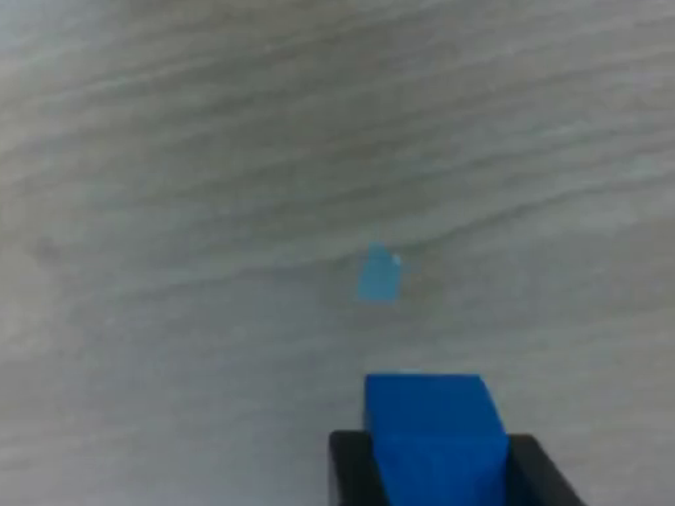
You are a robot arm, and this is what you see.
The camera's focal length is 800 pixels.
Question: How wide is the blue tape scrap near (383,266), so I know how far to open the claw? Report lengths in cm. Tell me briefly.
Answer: The blue tape scrap near (383,266) is roughly 1.0 centimeters across.

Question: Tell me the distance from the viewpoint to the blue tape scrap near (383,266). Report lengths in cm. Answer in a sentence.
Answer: The distance from the camera to the blue tape scrap near (383,266) comes out to 20.9 centimeters.

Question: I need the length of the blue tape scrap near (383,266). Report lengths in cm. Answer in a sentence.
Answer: In the real world, the longest dimension of the blue tape scrap near (383,266) is about 1.5 centimeters.

